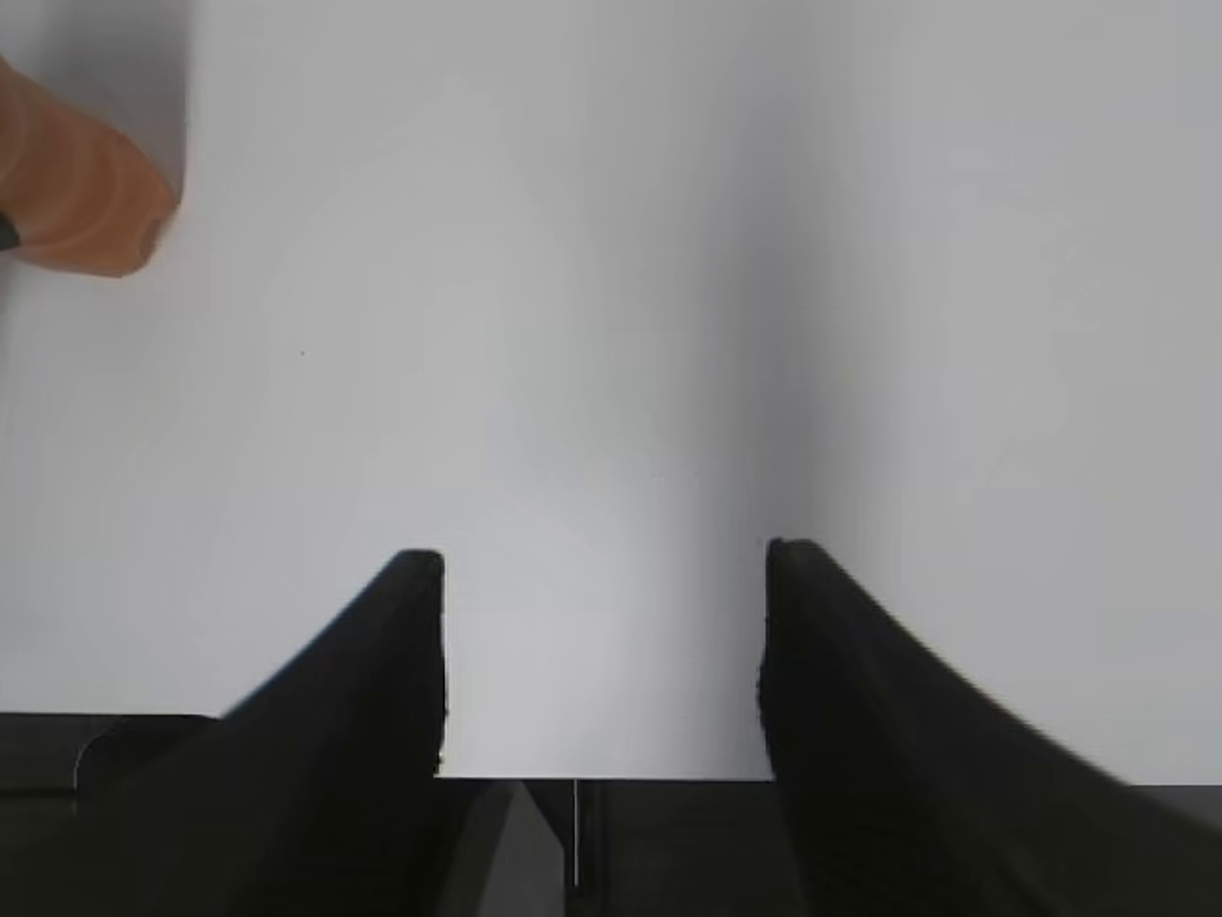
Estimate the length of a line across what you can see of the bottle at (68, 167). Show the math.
Physical span ≈ 5.4 cm
Opposite edges: (17, 249), (98, 120)
Apparent span = √((98 − 17)² + (249 − 120)²) = 152 px
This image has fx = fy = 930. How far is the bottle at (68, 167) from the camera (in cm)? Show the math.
Distance from the camera = focal length × physical span ÷ apparent span = 930 × 5.4 ÷ 152 = 33.0 cm
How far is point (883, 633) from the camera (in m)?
0.10
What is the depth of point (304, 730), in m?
0.08
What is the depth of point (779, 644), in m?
0.11
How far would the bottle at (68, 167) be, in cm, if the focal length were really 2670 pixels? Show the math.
Distance from the camera = focal length × physical span ÷ apparent span = 2670 × 5.4 ÷ 152 = 94.9 cm
